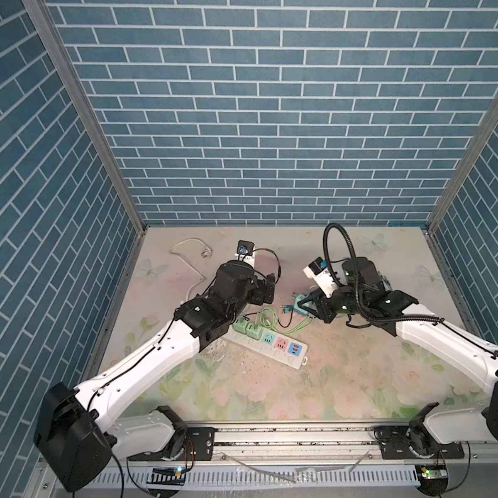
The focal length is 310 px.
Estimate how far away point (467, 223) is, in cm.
106.0
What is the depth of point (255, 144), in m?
1.001
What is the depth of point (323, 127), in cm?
95.1
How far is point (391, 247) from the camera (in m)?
1.208
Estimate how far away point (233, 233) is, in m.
1.231
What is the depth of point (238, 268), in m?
0.566
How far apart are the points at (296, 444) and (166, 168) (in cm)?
93.8
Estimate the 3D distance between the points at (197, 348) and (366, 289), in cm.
35.3
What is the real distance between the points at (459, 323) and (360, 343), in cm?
33.7
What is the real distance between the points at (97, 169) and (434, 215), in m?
1.252
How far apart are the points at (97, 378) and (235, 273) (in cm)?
26.2
